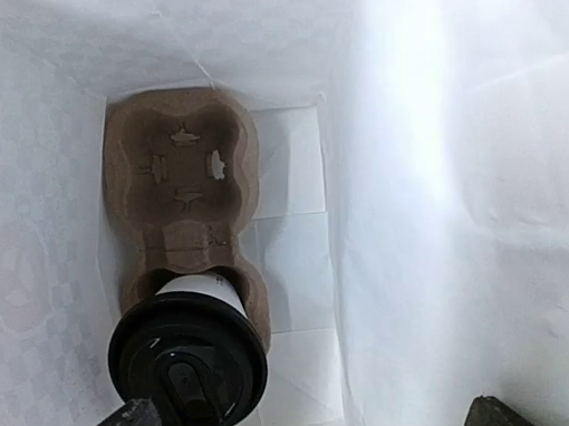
**I want to know how far the cup at (190,368) is from the surface at (54,270).
[1] 87 millimeters
[2] 40 millimeters**
[1]

**How far away does the brown pulp carrier at (173,184) sit from the point where this was shot?
[1] 266 millimeters
[2] 380 millimeters**
[1]

**Range to the surface at (98,114)?
[1] 219 millimeters
[2] 654 millimeters
[3] 127 millimeters
[4] 379 millimeters**
[1]

